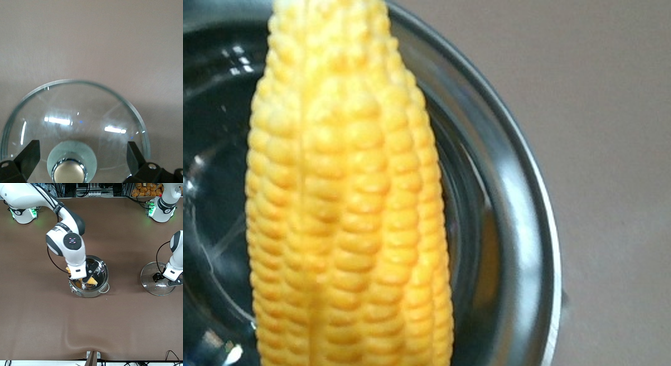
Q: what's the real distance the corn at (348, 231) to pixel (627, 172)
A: Going straight from the corn at (348, 231) to pixel (627, 172) covers 274 millimeters.
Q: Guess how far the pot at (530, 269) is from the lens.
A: Looking through the camera, the pot at (530, 269) is about 190 millimeters away.
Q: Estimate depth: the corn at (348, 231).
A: By my estimate, the corn at (348, 231) is 91 millimeters from the camera.
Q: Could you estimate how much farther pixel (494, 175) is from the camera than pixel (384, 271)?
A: The front-to-back separation from pixel (384, 271) back to pixel (494, 175) is 88 millimeters.
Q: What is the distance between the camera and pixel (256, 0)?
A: The range from the camera to pixel (256, 0) is 164 millimeters.
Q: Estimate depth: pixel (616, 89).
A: The z-distance from the camera to pixel (616, 89) is 320 millimeters.
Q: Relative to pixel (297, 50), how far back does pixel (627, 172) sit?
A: From the camera, pixel (627, 172) is more distant than pixel (297, 50) by 237 millimeters.
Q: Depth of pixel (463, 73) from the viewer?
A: Looking through the camera, pixel (463, 73) is about 183 millimeters away.
